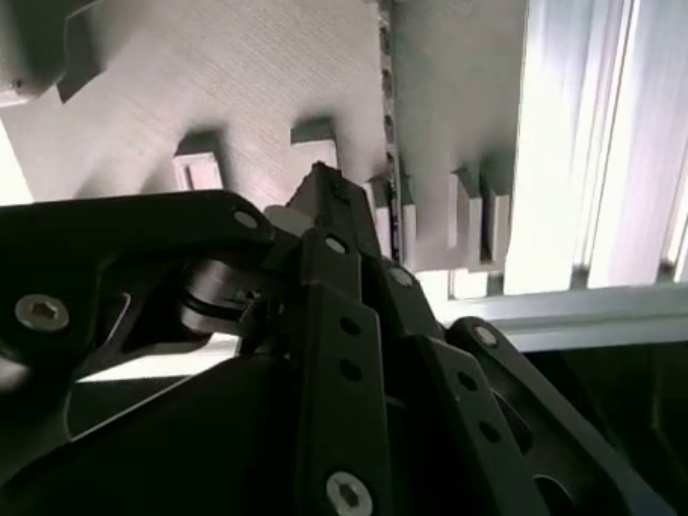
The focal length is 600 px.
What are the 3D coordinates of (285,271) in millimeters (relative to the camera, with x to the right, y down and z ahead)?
(-12, 3, 118)

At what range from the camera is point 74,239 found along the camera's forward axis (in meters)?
0.087

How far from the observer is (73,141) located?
236mm

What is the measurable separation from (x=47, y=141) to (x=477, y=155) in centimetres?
17.6

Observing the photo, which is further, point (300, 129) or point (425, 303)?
point (300, 129)

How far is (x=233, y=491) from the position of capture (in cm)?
6.8

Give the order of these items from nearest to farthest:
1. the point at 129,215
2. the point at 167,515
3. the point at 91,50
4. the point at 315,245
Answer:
the point at 167,515
the point at 129,215
the point at 315,245
the point at 91,50

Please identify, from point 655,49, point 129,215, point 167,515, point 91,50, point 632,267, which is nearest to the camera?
point 167,515

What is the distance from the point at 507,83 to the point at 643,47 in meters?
0.053

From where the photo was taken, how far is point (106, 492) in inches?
2.37

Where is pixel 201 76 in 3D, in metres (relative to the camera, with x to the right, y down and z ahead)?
(-0.055, -0.070, 0.225)

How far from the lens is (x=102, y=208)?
3.78 inches

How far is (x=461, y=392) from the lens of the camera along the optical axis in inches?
3.76

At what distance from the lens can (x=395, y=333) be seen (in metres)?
0.113

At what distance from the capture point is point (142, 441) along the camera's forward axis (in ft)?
0.221

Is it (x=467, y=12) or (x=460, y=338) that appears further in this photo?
(x=467, y=12)

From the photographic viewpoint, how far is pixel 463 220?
0.824ft

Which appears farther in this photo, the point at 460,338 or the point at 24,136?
the point at 24,136

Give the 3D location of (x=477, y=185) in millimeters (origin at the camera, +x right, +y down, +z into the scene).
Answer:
(55, -30, 256)

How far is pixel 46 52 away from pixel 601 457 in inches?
4.50

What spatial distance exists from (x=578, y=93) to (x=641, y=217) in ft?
0.227

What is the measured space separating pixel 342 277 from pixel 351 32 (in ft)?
0.443
